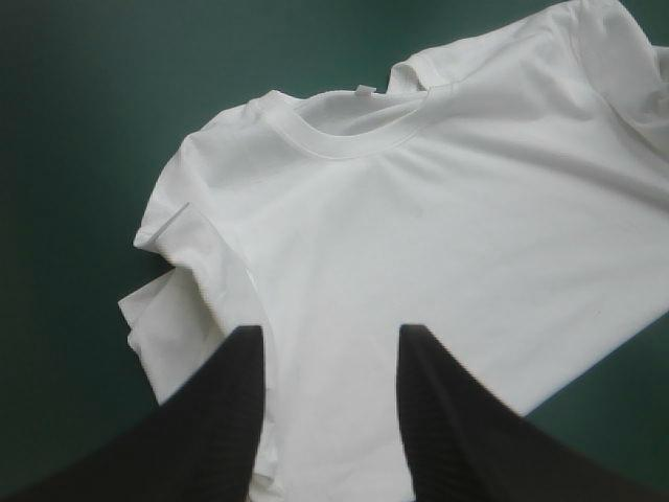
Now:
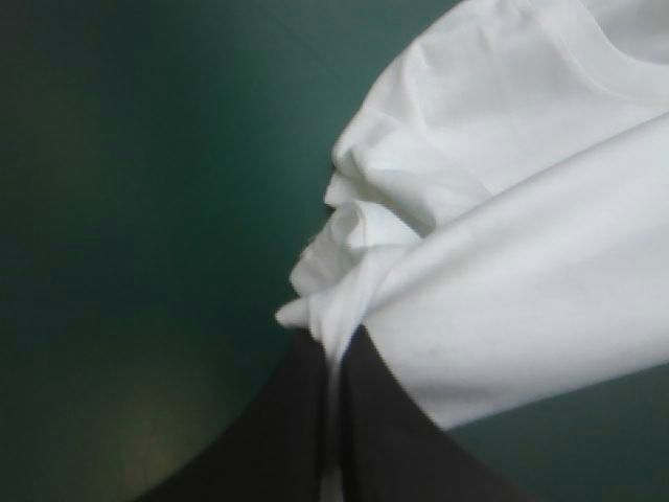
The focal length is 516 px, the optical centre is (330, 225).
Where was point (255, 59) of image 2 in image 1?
[121, 215]
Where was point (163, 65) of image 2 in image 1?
[47, 227]
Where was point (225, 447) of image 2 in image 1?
on the gripper
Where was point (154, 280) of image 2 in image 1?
[51, 394]
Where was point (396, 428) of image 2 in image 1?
on the gripper
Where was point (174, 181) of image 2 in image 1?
[62, 314]
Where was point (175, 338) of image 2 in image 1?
[72, 436]
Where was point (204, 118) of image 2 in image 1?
[83, 263]
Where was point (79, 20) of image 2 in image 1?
out of view
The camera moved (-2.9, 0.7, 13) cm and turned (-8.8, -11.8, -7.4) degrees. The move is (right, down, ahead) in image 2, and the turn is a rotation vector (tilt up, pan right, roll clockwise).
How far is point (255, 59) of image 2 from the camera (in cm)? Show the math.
In image 1: (121, 215)
Lens distortion: small
Without the rotation = (121, 215) rotated by (8.8, 11.8, 7.4) degrees = (242, 118)
Disparity in y = 118 − 59 = 59 px
Pixels from centre = 118 − 225 = -107 px
Depth = (focal length × move down − pixels from centre × move ahead) / disparity = (516 × 0.7 − (-107) × 13) / 59 = (361.2 − (-1391)) / 59 = 1752.2 / 59 = 29.7 cm
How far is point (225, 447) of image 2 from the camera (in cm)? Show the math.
In image 1: it moves with the camera, so can't triangulate
Estimated depth ≈ 7.1 cm
